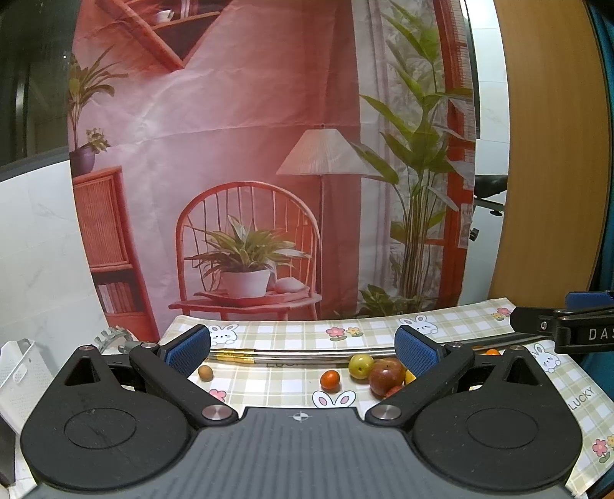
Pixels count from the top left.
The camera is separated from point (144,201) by 697 mm.
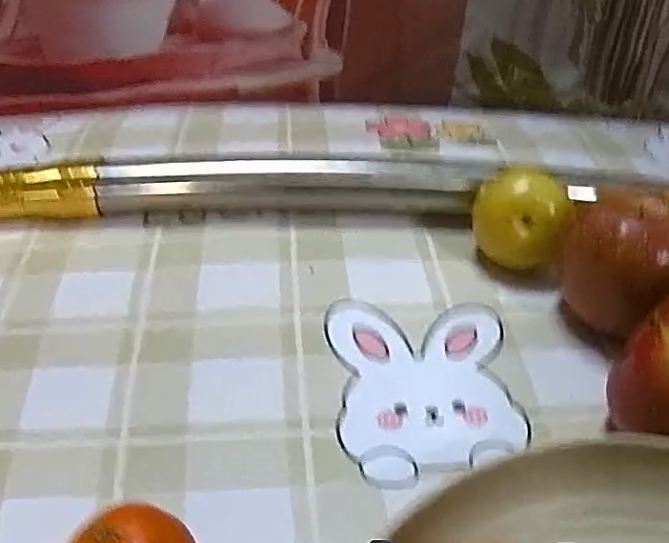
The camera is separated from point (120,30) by 601 mm.
